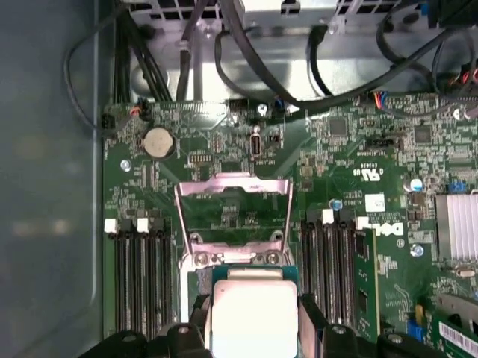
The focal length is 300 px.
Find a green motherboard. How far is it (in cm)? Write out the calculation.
Pixel: (374, 177)
Endpoints: (104, 207), (453, 229)
Size in the image = √((453 − 104)² + (229 − 207)²) = 350 px
True size ≈ 23.3 cm
Depth = focal length × true size ÷ size in the image = 300 × 23.3 ÷ 350 = 20.0 cm
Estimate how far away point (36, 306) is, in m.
0.140
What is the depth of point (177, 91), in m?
0.221
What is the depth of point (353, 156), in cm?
20.4
